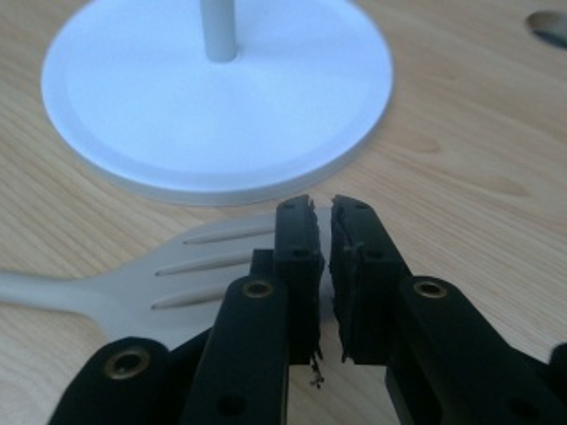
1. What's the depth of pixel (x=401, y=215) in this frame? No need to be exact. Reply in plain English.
In camera coordinates, pixel (x=401, y=215) has a depth of 20 cm.
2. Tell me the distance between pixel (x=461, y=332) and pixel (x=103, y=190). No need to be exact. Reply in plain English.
The distance of pixel (x=461, y=332) from pixel (x=103, y=190) is about 18 cm.
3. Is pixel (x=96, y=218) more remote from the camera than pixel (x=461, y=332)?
yep
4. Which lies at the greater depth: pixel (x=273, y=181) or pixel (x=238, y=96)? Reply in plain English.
When pixel (x=273, y=181) and pixel (x=238, y=96) are compared by camera distance, the farther is pixel (x=238, y=96).
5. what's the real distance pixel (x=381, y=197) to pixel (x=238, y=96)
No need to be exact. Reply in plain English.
Measured point to point, pixel (x=381, y=197) and pixel (x=238, y=96) are 10 cm apart.
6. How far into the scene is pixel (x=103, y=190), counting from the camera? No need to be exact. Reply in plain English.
The camera's distance to pixel (x=103, y=190) comes out to 20 cm.
